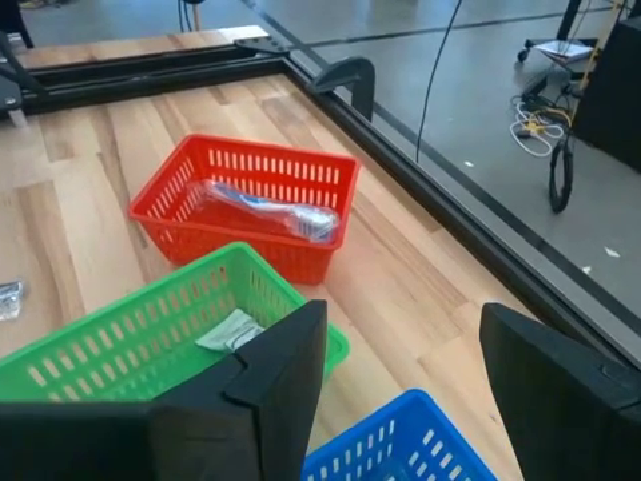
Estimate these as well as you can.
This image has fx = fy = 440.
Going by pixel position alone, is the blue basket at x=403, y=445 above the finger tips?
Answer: No.
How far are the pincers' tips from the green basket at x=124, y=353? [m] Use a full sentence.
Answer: Measured at the fingertips, my distance to the green basket at x=124, y=353 is 0.223 metres.
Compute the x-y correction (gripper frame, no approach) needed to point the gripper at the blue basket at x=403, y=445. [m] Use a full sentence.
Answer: To center the blue basket at x=403, y=445 on the tool axis, the gripper moves 0.007 metres right and 0.134 metres down.
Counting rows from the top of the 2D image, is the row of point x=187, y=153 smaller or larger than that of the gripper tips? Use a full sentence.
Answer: The row number is smaller for point x=187, y=153.
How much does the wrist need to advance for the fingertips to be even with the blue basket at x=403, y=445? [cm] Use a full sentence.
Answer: The forward offset of the blue basket at x=403, y=445 from the gripper's fingertips along the tool axis is 8.9 centimetres.
